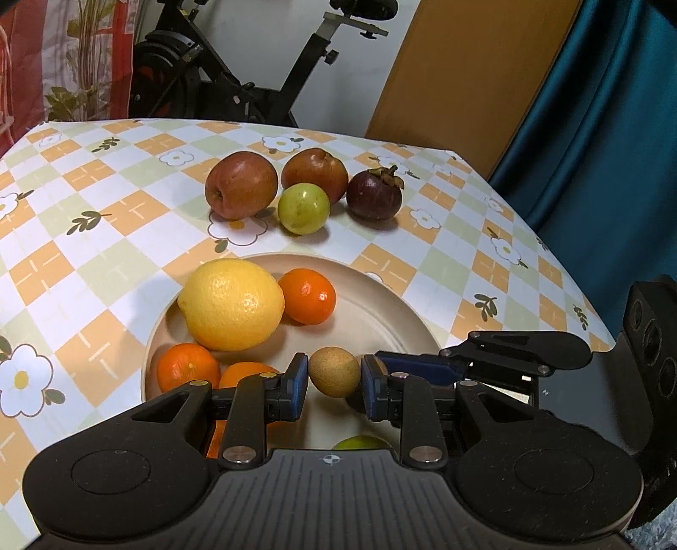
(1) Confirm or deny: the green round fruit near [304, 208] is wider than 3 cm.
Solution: Yes
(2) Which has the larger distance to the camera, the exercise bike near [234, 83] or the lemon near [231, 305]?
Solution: The exercise bike
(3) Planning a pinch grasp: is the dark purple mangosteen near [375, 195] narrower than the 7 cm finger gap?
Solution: Yes
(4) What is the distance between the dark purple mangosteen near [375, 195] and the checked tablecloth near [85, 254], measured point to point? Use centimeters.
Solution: About 27.0 cm
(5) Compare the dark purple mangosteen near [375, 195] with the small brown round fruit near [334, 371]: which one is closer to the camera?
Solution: The small brown round fruit
